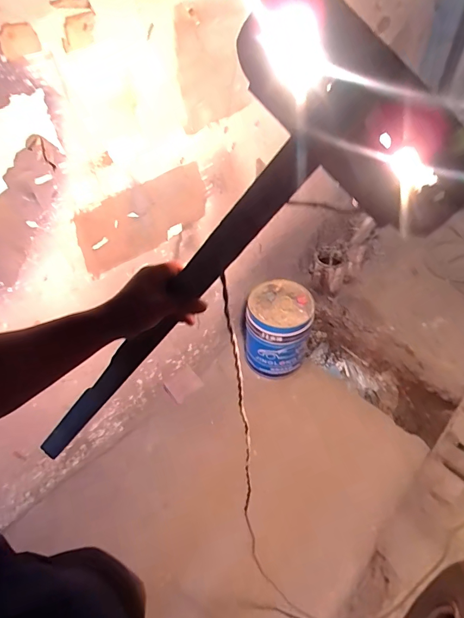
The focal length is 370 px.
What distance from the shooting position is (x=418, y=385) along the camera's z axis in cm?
180.1

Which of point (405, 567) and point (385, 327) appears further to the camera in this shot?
point (385, 327)

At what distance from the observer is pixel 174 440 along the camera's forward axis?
1465 millimetres

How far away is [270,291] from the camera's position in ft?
4.942

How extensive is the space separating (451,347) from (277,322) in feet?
2.904

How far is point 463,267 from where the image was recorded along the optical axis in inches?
80.16

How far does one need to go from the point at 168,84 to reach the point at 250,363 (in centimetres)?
112.6

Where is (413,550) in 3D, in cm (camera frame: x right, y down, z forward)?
(58.1, 77.6, 119.7)

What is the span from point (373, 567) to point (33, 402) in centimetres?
117.6

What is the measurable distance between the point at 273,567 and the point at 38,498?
81.7cm

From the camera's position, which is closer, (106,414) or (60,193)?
(60,193)

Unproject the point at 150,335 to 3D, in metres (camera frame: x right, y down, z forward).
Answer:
(-0.113, 0.038, 0.524)

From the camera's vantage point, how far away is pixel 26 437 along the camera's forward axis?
44.58 inches

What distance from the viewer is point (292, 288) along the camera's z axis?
1.509 m

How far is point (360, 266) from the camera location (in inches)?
80.03

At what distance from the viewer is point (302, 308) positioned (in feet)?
4.700

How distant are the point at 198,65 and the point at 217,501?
1.340 metres

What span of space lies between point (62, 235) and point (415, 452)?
57.62 inches

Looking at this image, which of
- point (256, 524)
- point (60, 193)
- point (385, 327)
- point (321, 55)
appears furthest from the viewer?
point (385, 327)

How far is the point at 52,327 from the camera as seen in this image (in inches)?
17.58

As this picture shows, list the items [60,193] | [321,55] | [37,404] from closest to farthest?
[321,55] → [60,193] → [37,404]

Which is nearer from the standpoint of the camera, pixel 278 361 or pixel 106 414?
pixel 106 414

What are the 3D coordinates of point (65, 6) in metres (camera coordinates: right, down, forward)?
(-0.271, -0.492, 0.611)
